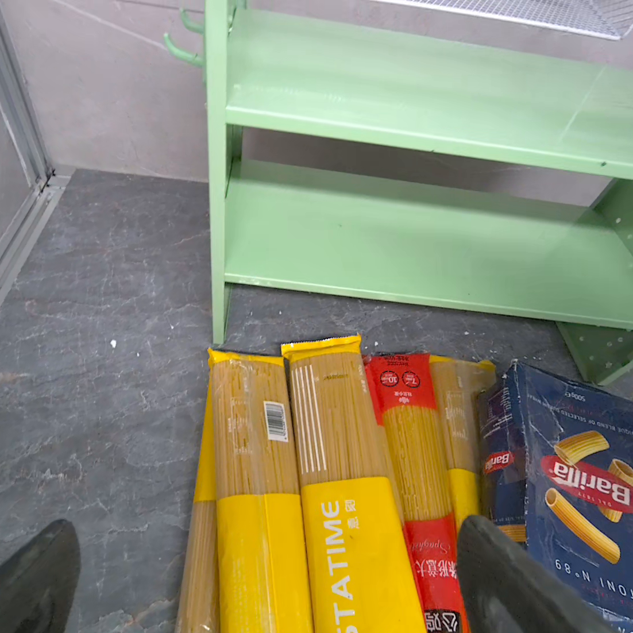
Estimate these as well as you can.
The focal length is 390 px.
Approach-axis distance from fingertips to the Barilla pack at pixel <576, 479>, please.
Approximately 18.4 cm.
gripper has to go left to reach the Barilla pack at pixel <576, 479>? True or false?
false
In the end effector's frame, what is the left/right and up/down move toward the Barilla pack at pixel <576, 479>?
Right 27.1 cm, down 17.3 cm.
